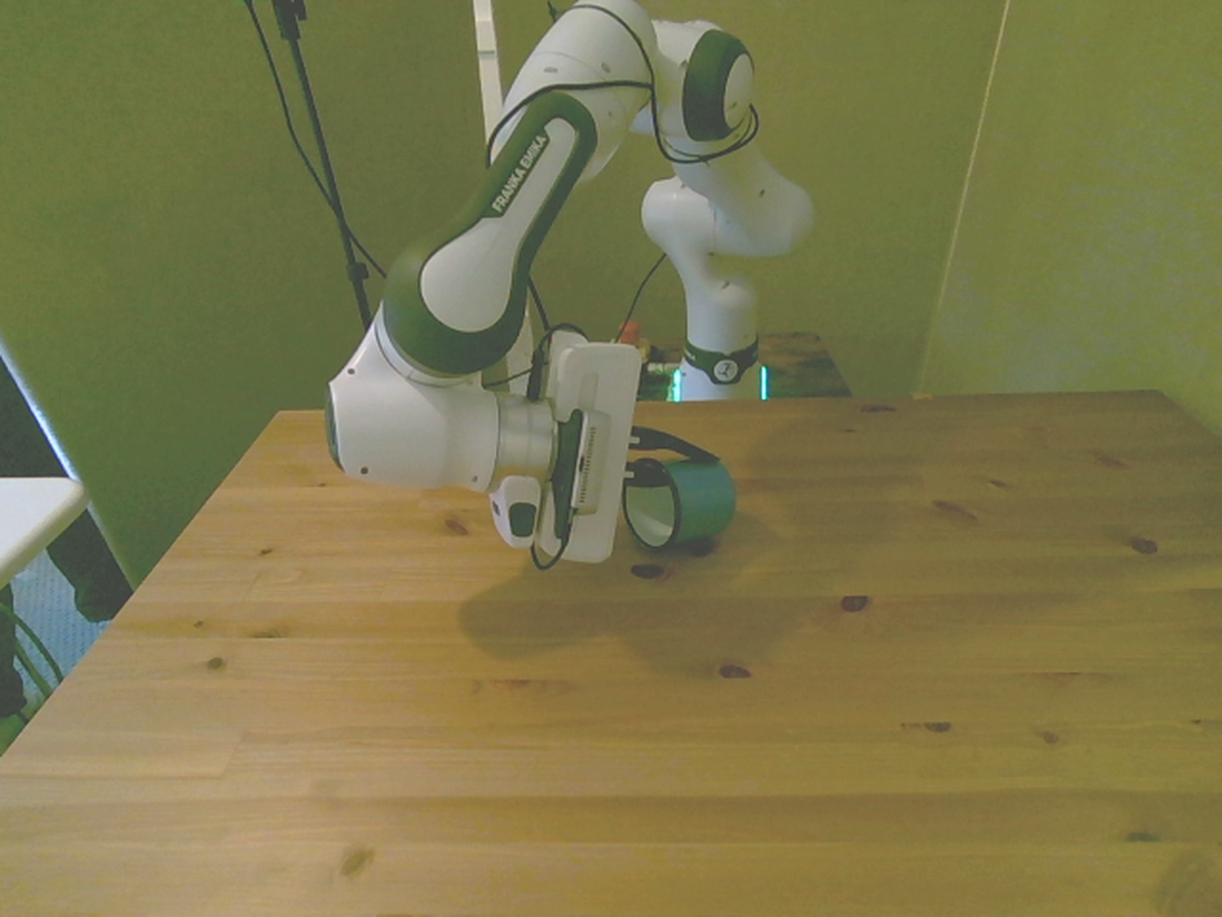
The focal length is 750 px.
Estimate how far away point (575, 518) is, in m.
0.670
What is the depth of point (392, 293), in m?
0.519
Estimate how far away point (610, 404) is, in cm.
65.9
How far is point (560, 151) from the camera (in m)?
0.590
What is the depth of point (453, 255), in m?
0.520
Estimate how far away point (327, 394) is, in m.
0.582
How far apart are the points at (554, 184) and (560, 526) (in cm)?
28.7
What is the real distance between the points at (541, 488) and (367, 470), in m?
0.140
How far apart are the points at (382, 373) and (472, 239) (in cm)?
13.7
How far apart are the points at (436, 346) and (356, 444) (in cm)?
10.9
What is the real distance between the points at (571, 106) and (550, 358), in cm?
20.5
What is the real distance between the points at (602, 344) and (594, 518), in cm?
15.5
